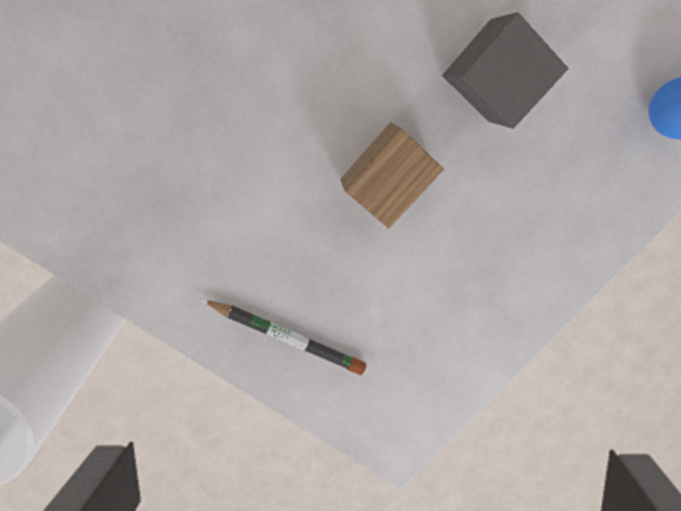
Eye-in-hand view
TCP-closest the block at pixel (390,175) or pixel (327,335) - the block at pixel (390,175)
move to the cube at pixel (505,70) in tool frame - right: 76 mm, up: 91 mm and forward: 227 mm
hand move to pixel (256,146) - left: 73 mm, up: 47 mm and forward: 255 mm
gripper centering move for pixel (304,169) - left: 43 mm and up: 32 mm
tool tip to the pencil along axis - 257 mm
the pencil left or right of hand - left
